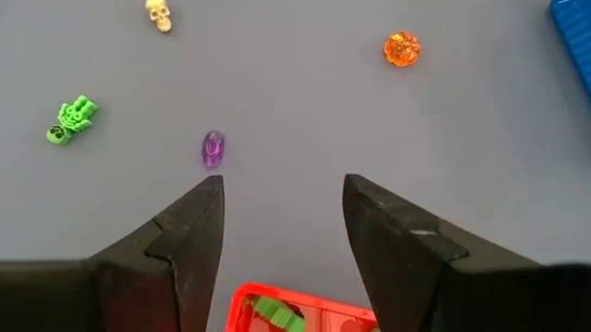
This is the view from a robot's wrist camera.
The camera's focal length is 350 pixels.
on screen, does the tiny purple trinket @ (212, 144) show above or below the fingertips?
The tiny purple trinket @ (212, 144) appears above the fingertips in the image.
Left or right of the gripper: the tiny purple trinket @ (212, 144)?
Left, as far as I can tell.
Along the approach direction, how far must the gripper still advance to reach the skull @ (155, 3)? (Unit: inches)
Estimated 6.2 in.
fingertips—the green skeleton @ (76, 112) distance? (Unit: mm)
The gap is 171 mm.
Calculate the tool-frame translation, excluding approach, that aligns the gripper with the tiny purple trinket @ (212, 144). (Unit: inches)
It's 1.4 in left and 1.1 in down in the gripper's frame.
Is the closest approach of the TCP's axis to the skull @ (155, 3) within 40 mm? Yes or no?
no
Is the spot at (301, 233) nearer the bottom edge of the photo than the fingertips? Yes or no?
Yes.
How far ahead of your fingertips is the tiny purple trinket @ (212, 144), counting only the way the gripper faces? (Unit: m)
Roughly 0.115 m ahead of the tips.
